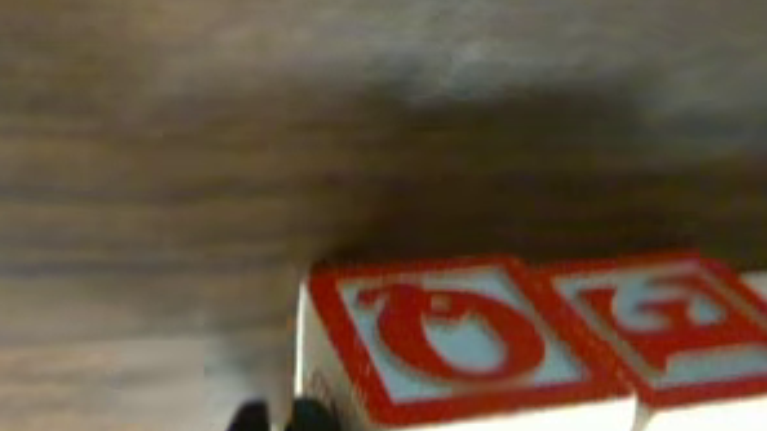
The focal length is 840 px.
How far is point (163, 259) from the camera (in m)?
0.102
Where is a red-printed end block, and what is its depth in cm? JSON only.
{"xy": [460, 347], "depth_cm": 9.3}
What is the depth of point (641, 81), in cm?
10.8
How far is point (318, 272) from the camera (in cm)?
10.8
